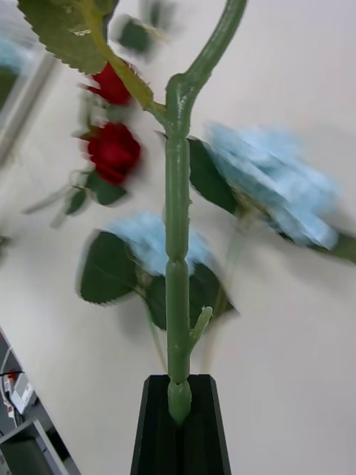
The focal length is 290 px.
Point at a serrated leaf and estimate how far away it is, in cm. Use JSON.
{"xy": [109, 268], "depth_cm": 34.8}
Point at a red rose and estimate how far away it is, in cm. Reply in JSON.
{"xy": [113, 152], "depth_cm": 41.0}
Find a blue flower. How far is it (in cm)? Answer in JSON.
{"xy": [274, 171], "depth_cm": 25.0}
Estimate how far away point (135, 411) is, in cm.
37.8
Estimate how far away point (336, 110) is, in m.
0.316
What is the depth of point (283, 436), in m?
0.286
